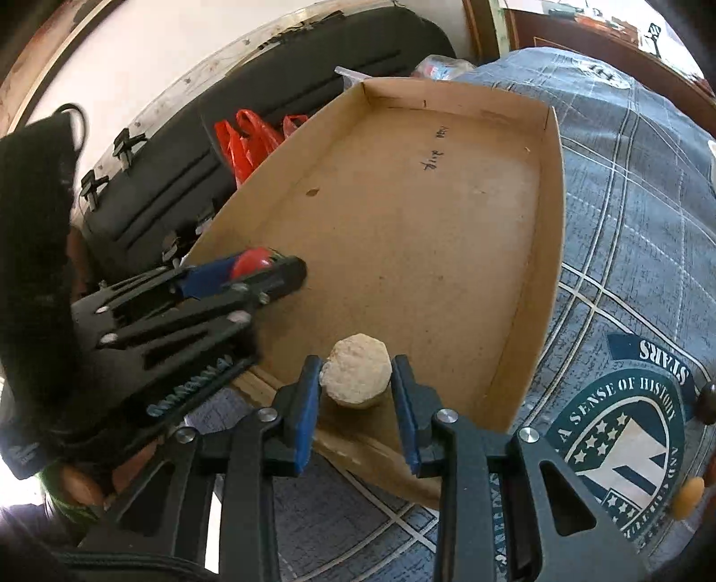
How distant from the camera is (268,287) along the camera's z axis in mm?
124

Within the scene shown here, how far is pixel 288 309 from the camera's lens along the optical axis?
0.539 ft

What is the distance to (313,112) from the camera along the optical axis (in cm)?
80.9

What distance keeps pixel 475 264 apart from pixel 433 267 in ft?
0.080

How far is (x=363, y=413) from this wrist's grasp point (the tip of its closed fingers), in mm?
22

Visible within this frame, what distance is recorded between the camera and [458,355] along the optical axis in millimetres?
126

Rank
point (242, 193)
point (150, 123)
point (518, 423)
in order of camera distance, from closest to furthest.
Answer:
1. point (518, 423)
2. point (242, 193)
3. point (150, 123)

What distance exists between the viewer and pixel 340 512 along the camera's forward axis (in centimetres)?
10.5

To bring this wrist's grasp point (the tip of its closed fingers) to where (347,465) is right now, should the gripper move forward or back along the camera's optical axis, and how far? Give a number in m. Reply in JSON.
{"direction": "back", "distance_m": 0.041}

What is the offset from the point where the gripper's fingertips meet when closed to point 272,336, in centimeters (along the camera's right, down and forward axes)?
(-5.0, -1.2, 3.0)

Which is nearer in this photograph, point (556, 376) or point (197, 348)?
point (197, 348)

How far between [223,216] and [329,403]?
5.75 inches

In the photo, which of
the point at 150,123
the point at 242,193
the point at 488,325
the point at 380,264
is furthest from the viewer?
the point at 150,123

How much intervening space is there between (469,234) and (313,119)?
6.74 inches

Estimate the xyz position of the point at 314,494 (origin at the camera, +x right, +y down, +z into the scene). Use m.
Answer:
(-0.020, 0.101, 0.113)

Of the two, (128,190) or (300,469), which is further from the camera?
(128,190)

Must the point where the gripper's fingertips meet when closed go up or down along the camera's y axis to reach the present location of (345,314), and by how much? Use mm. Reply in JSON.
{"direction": "up", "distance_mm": 26}

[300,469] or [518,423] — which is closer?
[300,469]

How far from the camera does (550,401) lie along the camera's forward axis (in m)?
0.102

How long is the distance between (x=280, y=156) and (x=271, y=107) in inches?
32.07

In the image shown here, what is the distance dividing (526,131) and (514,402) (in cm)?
23.7

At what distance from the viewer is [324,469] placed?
12.0 centimetres

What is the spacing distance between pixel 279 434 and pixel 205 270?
10.5 cm

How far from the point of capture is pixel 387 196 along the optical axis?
18.5 cm

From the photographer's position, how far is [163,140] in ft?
2.386

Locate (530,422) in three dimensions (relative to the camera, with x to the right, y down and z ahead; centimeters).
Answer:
(8.4, 6.1, 10.1)

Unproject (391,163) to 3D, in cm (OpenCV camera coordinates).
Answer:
(2.9, -10.5, 20.1)
